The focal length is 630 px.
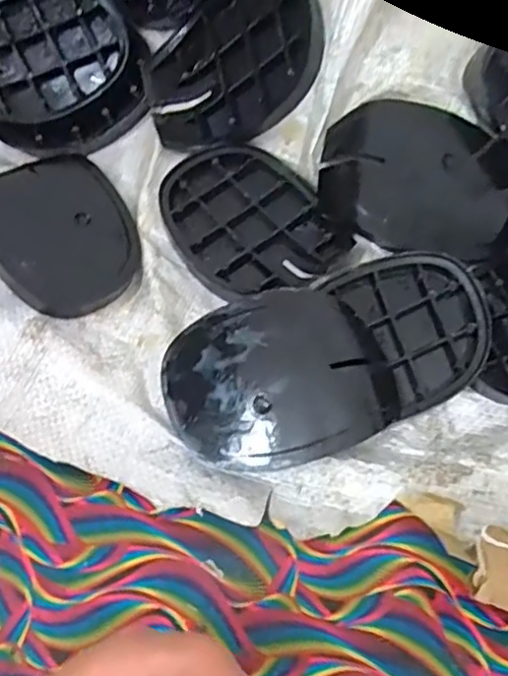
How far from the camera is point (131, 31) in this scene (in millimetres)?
418

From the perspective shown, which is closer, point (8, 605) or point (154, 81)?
point (8, 605)

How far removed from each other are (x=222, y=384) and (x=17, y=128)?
24.1cm

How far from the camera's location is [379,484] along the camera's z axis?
0.33 metres

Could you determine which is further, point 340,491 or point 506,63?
point 506,63

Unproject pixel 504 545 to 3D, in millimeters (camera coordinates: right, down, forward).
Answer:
(113, 94, 288)

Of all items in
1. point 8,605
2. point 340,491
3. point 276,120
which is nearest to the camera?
point 8,605

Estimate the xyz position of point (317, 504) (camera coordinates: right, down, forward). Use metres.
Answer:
(0.033, 0.085, 0.323)

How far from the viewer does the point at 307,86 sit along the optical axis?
0.38m

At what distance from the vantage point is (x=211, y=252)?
39.0 cm

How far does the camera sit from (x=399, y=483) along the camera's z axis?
329mm

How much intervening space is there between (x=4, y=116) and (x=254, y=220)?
18.3 cm

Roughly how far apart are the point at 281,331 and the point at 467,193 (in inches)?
6.00

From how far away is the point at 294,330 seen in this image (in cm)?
32.5

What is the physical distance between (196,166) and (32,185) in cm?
10.2

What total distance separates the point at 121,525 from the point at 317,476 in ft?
0.34

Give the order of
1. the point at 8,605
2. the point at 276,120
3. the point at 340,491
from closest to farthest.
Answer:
the point at 8,605
the point at 340,491
the point at 276,120

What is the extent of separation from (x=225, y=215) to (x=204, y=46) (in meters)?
0.11

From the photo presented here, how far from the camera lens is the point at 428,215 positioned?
0.38 metres

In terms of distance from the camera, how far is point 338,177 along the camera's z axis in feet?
1.24

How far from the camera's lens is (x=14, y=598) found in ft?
0.96

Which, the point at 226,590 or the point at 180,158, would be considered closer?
the point at 226,590

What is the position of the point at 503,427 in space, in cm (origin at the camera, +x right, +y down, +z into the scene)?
(14.0, 5.0, 35.8)
